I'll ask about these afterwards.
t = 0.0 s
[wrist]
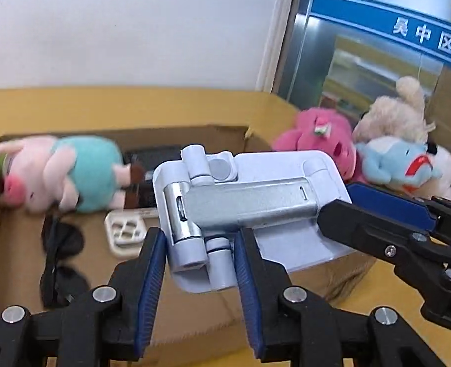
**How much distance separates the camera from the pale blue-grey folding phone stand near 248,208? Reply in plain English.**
The pale blue-grey folding phone stand near 248,208 sits about 12.8 centimeters away.

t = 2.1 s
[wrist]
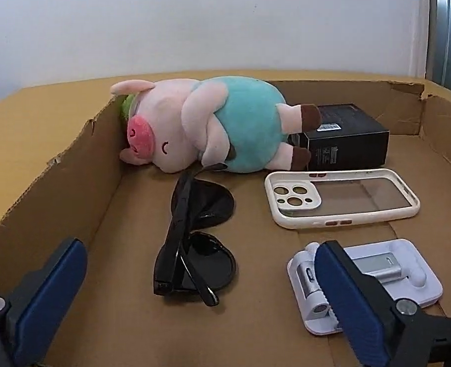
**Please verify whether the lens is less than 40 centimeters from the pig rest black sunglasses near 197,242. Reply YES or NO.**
YES

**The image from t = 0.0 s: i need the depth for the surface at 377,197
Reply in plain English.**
Roughly 15.8 centimeters from the viewpoint.

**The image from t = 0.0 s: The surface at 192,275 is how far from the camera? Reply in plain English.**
The camera is 12.8 centimeters from the surface at 192,275.

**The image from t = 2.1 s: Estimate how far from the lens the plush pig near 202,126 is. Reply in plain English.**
Somewhere near 27.2 centimeters.

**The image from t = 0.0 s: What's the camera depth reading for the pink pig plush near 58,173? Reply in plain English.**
The depth is 32.7 centimeters.

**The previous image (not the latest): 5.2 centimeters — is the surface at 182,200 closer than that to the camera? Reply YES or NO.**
NO

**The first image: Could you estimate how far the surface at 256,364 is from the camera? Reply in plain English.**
27.4 centimeters or so.

